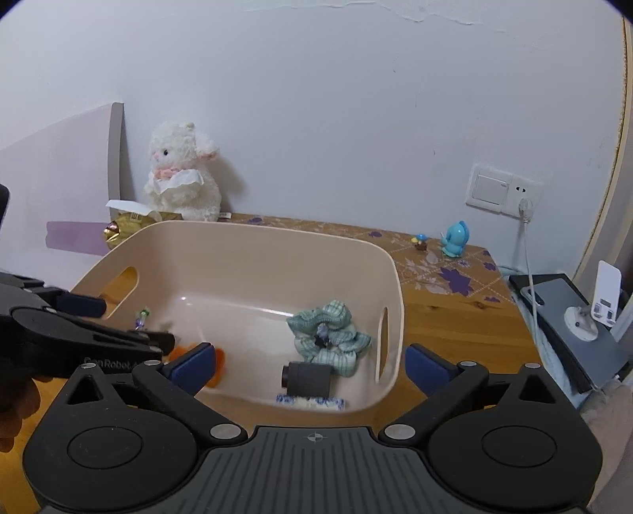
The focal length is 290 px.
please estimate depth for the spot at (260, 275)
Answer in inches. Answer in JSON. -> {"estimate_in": 13.7}
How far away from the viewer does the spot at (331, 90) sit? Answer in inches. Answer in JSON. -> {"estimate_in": 18.2}
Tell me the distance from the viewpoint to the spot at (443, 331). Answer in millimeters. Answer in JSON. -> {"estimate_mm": 368}
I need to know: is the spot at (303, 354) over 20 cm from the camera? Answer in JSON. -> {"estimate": true}
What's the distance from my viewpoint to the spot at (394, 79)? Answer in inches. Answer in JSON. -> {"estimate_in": 16.9}
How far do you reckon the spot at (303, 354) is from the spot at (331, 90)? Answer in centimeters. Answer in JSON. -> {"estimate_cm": 45.1}
